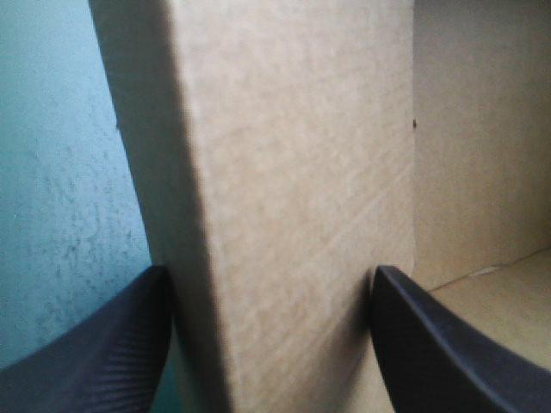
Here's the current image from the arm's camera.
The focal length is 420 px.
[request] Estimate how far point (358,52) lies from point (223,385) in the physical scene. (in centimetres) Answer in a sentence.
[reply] The direct distance between point (223,385) and point (358,52) works out to 9.0 cm.
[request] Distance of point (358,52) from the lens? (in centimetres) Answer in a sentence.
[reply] Point (358,52) lies at roughly 11.9 cm from the camera.
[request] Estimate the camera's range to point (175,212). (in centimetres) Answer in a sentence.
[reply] Point (175,212) lies at roughly 9.0 cm from the camera.
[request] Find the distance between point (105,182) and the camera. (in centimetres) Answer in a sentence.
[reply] Point (105,182) sits 35.3 cm from the camera.
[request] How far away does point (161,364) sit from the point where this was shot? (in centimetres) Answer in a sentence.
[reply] The image puts point (161,364) at a depth of 10.8 cm.
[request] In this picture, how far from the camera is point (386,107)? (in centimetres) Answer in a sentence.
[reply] Point (386,107) appears at a camera distance of 14.0 cm.
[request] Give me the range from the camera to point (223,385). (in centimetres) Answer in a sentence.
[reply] Point (223,385) lies at roughly 8.7 cm from the camera.
